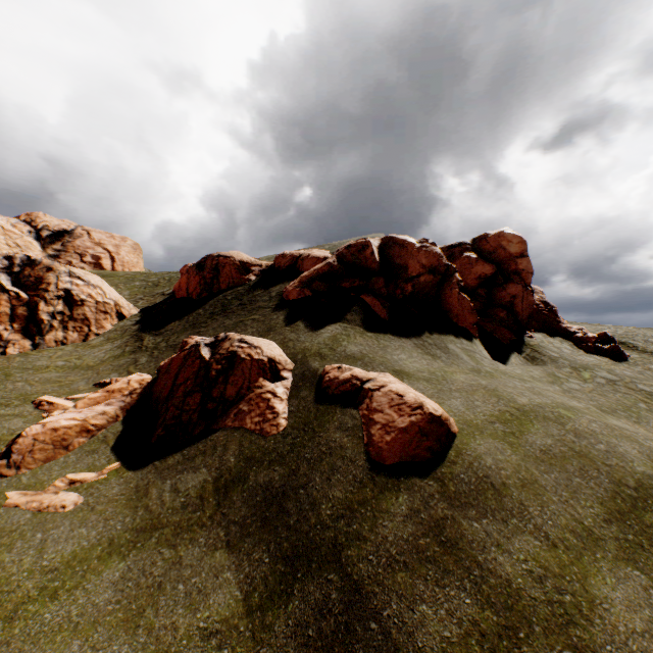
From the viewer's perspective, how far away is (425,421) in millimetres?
9305

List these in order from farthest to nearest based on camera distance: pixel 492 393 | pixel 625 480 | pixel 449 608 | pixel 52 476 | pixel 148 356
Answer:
1. pixel 148 356
2. pixel 492 393
3. pixel 52 476
4. pixel 625 480
5. pixel 449 608

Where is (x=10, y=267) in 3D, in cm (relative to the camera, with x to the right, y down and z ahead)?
(-1909, -355, 1973)

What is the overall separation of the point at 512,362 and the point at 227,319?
56.8 feet

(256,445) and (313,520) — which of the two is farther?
(256,445)

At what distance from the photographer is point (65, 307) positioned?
20.2m

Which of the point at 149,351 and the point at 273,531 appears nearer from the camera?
the point at 273,531

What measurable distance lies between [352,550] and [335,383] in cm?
541

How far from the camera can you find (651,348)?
39688mm

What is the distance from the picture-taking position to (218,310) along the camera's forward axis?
20.8 m

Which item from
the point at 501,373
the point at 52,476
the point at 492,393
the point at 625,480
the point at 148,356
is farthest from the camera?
the point at 148,356

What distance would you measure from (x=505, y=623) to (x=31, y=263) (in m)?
27.8

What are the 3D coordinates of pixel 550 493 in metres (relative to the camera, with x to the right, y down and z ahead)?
(5.81, 4.33, 8.47)

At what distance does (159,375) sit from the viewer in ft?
46.4

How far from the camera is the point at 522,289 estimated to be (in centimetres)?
2520

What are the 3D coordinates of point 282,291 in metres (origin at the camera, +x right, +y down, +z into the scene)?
(-2.74, -2.17, 20.16)

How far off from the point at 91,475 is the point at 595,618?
1312 centimetres

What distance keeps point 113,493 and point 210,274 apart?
56.1ft

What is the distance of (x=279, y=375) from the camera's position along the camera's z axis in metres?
12.9

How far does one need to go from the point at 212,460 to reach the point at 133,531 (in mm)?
2519

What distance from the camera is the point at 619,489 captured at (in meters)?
9.05

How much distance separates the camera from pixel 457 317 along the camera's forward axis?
62.6 ft

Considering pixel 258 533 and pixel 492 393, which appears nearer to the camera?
pixel 258 533
